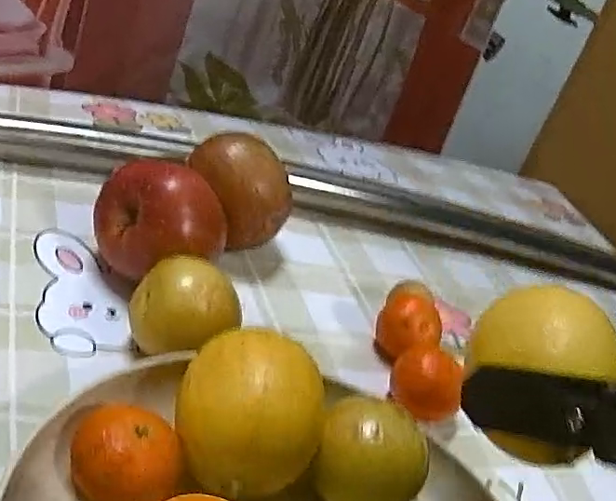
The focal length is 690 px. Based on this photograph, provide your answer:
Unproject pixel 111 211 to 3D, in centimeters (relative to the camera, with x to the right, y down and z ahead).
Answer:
(-9.1, -2.0, 31.8)

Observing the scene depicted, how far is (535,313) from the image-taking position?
0.20 m

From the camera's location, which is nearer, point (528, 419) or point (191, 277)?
point (528, 419)

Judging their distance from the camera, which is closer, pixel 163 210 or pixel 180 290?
pixel 180 290

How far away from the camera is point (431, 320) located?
35.6 centimetres

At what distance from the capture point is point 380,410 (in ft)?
0.84

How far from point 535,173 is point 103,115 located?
0.53 meters

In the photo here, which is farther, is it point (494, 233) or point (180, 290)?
point (494, 233)

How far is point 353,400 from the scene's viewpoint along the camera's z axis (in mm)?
259

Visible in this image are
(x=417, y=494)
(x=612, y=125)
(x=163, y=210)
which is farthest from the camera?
(x=612, y=125)

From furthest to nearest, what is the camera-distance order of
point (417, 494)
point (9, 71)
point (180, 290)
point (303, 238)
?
1. point (9, 71)
2. point (303, 238)
3. point (180, 290)
4. point (417, 494)

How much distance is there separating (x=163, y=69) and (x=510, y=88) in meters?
0.70

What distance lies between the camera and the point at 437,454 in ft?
0.91

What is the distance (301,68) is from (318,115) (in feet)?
0.23

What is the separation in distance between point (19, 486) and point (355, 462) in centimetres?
11.8

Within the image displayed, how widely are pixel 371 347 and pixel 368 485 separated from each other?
0.13 meters

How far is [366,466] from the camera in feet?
0.79

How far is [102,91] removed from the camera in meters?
0.73

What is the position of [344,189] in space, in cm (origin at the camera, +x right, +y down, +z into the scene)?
(2.5, -4.1, 46.8)

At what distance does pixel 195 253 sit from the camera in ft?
1.03

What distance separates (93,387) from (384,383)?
6.47 inches

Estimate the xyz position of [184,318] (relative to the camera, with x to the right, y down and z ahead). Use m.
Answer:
(-0.049, 0.027, 0.275)

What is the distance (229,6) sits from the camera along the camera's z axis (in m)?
0.73
